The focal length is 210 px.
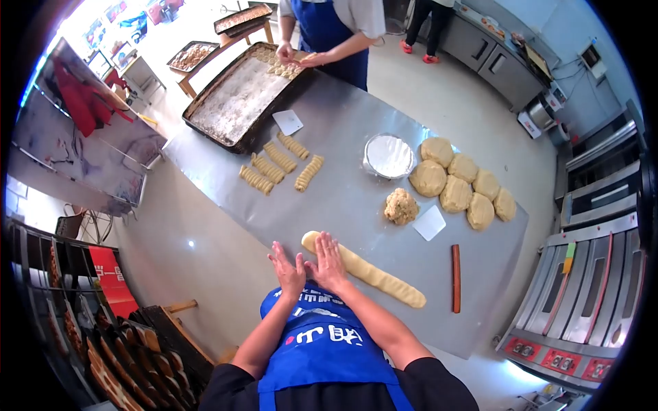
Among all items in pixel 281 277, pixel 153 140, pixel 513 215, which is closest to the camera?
pixel 281 277

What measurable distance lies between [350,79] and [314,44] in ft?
0.824

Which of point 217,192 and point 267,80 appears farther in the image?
point 267,80

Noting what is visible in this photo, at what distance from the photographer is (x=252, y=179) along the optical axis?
2.475 feet

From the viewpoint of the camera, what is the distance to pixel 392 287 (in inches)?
26.15

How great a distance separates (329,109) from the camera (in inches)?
35.75

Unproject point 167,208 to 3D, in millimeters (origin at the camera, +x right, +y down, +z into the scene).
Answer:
(-1526, 67, 1544)

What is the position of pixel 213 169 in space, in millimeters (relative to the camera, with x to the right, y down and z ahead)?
(-490, -137, 782)

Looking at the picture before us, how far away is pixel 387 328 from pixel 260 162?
699 mm

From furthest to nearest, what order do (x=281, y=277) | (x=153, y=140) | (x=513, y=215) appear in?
(x=153, y=140)
(x=513, y=215)
(x=281, y=277)

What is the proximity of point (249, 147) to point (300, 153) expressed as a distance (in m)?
0.225

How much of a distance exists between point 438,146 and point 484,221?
36.5 cm

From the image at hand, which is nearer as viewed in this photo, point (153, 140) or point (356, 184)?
point (356, 184)

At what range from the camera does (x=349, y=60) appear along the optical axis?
33.34 inches

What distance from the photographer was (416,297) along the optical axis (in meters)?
0.642

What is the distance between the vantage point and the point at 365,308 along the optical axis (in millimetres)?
505

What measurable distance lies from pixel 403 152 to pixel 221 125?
2.525 ft

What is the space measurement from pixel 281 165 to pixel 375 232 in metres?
0.431

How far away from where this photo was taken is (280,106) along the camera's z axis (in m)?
0.836

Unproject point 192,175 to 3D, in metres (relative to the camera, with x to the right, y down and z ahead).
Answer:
(-0.602, -0.115, 0.773)

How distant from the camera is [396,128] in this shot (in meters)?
0.847

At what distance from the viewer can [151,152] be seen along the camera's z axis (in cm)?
149.9
